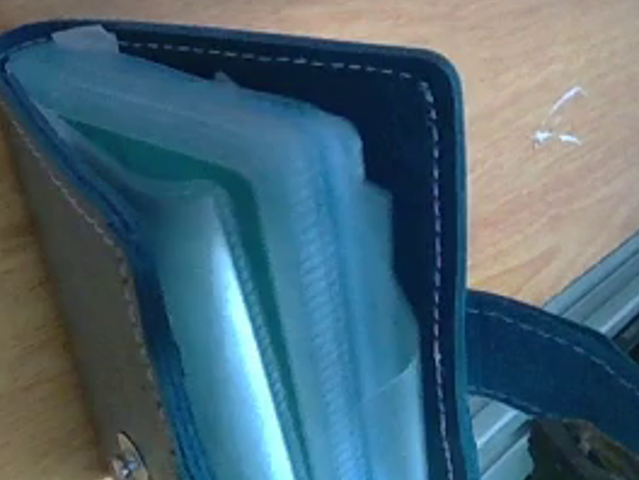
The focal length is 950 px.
[request] What is the true 3D distance from point column 400, row 469 to point column 393, row 260, in m?
[reply] 0.035 metres.
[request] Between point column 250, row 23 and point column 364, row 197, what's the distance, in m?
[reply] 0.088 metres.
[request] Who is nearer to the camera, point column 192, row 233 or point column 250, row 23?
[reply] Point column 192, row 233.
[request] What's the distance from my viewpoint to point column 373, row 161, in m?
[reply] 0.134 metres.
[request] Need the farther of point column 364, row 197 and point column 395, row 35 from the camera.
[reply] Point column 395, row 35.
[request] What is the true 3D distance from point column 192, row 233 to point column 373, row 161, in m?
[reply] 0.029 metres.
